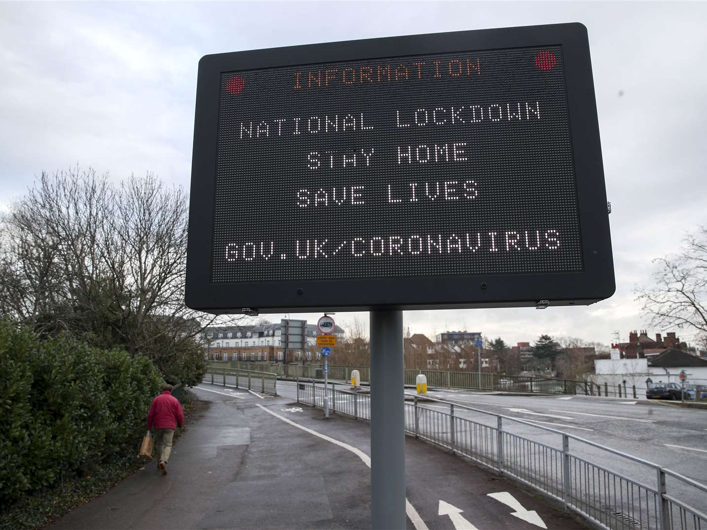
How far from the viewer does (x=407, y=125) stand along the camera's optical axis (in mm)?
3384

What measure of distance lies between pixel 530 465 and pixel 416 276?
20.4 ft

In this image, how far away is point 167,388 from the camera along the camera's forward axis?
10.2 meters

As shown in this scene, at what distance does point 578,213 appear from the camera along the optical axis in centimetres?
308

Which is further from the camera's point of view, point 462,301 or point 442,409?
point 442,409

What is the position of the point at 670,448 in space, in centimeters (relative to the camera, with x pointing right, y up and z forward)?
(718, -415, 1100)

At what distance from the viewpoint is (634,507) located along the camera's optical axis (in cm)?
682

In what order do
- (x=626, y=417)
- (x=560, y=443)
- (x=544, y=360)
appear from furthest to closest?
(x=544, y=360) → (x=626, y=417) → (x=560, y=443)

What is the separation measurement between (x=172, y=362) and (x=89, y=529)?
11.8m

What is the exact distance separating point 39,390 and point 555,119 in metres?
6.90

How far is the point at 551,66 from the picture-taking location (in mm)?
3368

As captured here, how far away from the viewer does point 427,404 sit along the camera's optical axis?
19.0m

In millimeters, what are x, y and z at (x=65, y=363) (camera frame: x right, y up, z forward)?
(-4037, -1387, 6917)

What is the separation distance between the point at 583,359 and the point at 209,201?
74567 millimetres

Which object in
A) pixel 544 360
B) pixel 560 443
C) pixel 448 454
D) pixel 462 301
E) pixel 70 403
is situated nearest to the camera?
pixel 462 301

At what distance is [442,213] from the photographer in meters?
3.19

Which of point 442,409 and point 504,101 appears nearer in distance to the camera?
point 504,101

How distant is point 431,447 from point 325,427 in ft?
14.2

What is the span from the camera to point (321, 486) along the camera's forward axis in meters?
7.57

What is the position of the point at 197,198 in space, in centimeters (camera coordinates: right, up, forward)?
(-107, 45, 336)

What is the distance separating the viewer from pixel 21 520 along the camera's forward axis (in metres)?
5.76

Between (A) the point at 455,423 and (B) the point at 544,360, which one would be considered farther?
(B) the point at 544,360

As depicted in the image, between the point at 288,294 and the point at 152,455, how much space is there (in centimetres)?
893
